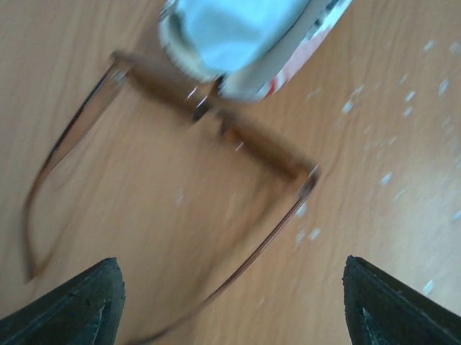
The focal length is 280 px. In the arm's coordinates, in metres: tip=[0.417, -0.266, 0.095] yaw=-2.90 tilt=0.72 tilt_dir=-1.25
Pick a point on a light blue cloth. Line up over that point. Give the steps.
Light blue cloth: at (229, 32)
Spot straight below the gripper: (241, 266)
Error right in the picture ~ -0.005 m
Error up in the picture ~ 0.151 m
Picture right, in the arm's axes = (cos(yaw), sin(yaw)) = (cos(-2.90), sin(-2.90)) = (-0.971, -0.239)
Picture up, in the arm's axes = (-sin(yaw), cos(yaw)) = (0.239, -0.971)
Move = error right * picture right + error up * picture up = -0.005 * (-0.971, -0.239) + 0.151 * (0.239, -0.971) = (0.041, -0.145) m
Goal = tip + move = (0.417, -0.266) + (0.041, -0.145) = (0.458, -0.411) m
Length of the move = sqrt(0.041**2 + (-0.145)**2) = 0.151 m
Already lined up (within 0.02 m)? 0.151 >= 0.02, so no
